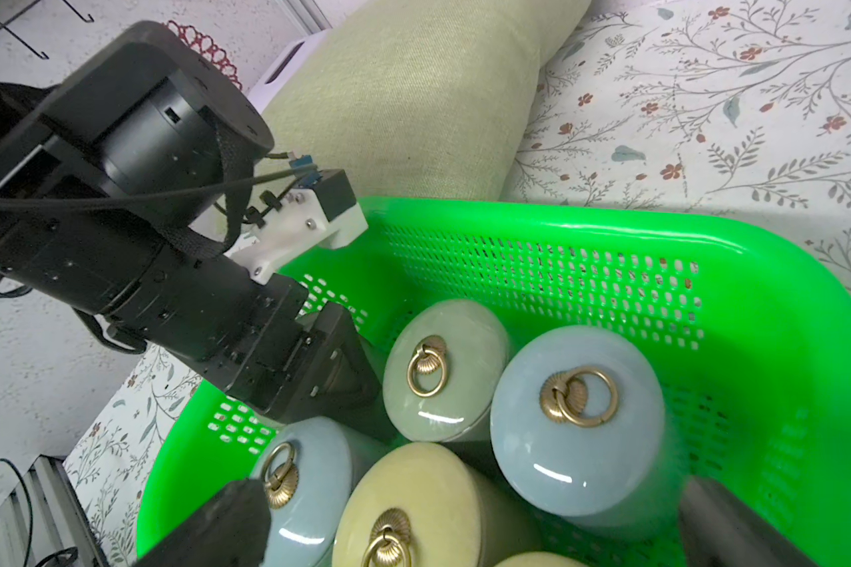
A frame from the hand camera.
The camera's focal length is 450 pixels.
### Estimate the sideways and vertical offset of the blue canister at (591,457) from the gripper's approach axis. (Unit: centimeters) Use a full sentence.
The alignment correction needed for the blue canister at (591,457) in the gripper's own frame is 4.7cm to the right and 6.1cm down.

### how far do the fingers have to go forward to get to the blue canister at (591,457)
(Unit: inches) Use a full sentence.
In the gripper's forward direction, the gap from the tips to the blue canister at (591,457) measures 2.6in.

